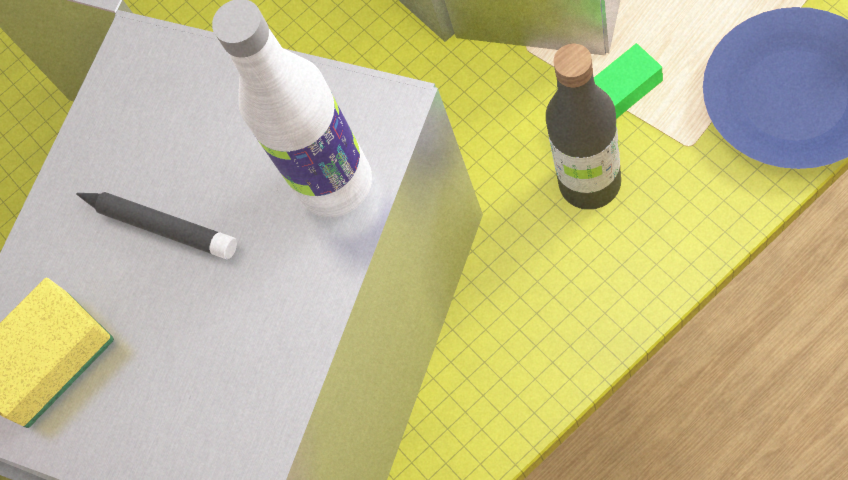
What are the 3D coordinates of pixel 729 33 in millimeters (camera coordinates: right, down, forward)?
(294, -199, 1179)

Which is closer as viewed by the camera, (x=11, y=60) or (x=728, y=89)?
(x=728, y=89)

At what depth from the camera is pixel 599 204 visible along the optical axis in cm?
115.5

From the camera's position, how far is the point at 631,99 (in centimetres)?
118.0

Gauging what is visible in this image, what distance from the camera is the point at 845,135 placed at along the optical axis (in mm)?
1129

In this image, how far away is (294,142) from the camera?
0.810m

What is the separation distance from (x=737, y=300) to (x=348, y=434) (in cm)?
113.6

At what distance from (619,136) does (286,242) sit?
40.6 centimetres

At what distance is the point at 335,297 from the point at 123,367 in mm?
167

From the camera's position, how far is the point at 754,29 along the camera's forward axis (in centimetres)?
118.1

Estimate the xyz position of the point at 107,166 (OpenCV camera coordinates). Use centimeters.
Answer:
(-25.3, -5.9, 97.9)

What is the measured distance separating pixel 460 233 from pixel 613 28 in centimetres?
27.5

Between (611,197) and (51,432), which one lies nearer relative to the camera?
(51,432)

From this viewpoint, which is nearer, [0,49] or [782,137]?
[782,137]

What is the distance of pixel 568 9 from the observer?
1.155 metres

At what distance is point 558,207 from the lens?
1.170 meters

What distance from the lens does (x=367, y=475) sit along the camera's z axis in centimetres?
104.1
